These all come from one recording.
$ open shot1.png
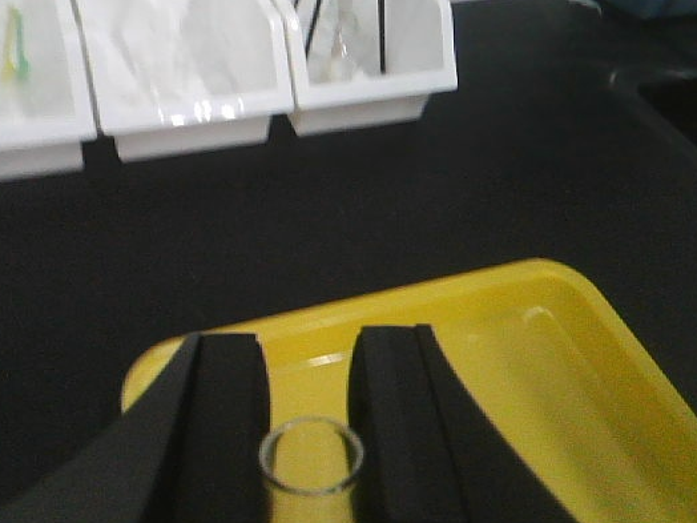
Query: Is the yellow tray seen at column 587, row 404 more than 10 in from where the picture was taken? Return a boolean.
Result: True
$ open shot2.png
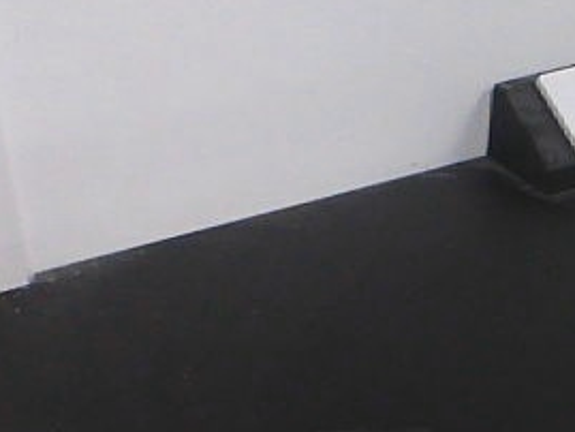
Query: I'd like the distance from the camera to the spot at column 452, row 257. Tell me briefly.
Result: 32 in or so.
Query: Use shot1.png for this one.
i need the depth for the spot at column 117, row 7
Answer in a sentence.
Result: I'd estimate 25 in.
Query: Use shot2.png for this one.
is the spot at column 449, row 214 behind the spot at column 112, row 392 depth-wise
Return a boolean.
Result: True
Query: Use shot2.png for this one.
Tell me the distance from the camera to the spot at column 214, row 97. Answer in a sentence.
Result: It's roughly 32 in from the lens.
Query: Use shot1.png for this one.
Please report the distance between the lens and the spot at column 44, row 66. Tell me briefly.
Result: About 21 in.
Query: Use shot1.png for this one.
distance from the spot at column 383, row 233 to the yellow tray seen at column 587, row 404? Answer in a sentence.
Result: I get 7 in.
